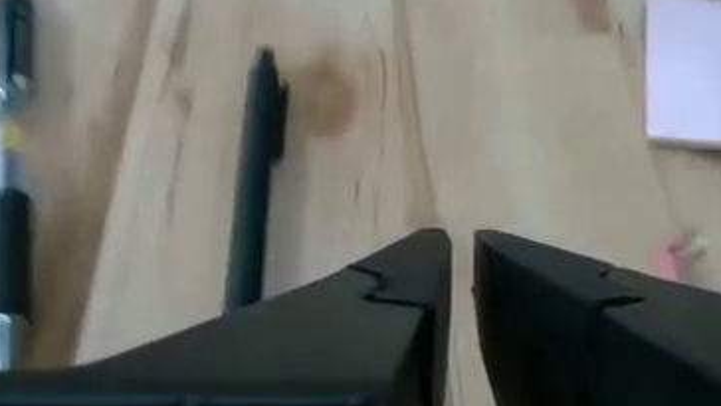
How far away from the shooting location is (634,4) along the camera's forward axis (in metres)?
0.261

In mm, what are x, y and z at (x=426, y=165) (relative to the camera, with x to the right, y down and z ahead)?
(23, -13, 218)

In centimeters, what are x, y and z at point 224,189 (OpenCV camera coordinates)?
(-4.3, -0.5, 21.0)

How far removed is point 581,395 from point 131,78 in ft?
0.668

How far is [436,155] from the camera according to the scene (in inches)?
8.65

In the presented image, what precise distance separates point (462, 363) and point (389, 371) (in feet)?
0.470

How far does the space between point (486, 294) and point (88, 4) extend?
0.214 m

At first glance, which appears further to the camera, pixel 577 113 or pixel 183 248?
pixel 577 113

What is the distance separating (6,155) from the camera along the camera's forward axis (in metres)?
0.202

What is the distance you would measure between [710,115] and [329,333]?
0.702 ft

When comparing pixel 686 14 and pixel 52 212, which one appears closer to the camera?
pixel 52 212

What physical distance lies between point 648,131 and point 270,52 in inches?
5.56

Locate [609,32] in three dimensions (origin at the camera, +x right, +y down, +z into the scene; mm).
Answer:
(102, -70, 252)

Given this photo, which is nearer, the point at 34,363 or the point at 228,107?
the point at 34,363

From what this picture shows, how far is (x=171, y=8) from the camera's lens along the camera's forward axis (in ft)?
0.813

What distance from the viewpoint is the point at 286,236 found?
20.3cm

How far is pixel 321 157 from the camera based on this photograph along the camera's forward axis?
217 millimetres

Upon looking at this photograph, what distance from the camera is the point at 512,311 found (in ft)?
0.279

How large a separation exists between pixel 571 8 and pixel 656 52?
4.0cm

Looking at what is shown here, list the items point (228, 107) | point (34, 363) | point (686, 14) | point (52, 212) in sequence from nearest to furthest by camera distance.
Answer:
point (34, 363), point (52, 212), point (228, 107), point (686, 14)

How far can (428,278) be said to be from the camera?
77 mm

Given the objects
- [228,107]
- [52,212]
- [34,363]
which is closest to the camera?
[34,363]

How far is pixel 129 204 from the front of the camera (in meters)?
0.206
